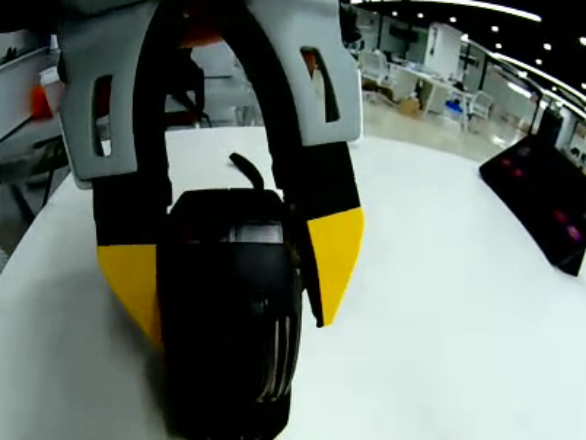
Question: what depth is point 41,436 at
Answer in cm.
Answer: Roughly 8.7 cm

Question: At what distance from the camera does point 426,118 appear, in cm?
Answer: Roughly 354.0 cm

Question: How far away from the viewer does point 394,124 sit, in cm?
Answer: Roughly 294.4 cm

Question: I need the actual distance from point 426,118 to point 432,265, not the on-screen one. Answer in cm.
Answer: Roughly 391.3 cm

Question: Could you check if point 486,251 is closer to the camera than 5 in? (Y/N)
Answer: N

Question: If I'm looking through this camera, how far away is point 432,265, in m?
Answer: Roughly 0.239 m

